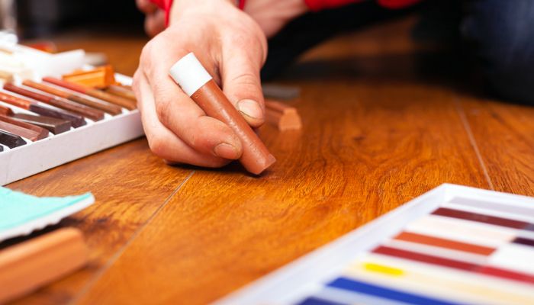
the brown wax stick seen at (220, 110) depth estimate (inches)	18.2
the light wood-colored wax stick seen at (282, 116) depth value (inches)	23.5
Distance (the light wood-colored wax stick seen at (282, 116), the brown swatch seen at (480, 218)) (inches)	8.0
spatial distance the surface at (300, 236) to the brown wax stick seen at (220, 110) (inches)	3.5
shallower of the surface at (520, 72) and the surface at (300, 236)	surface at (300, 236)
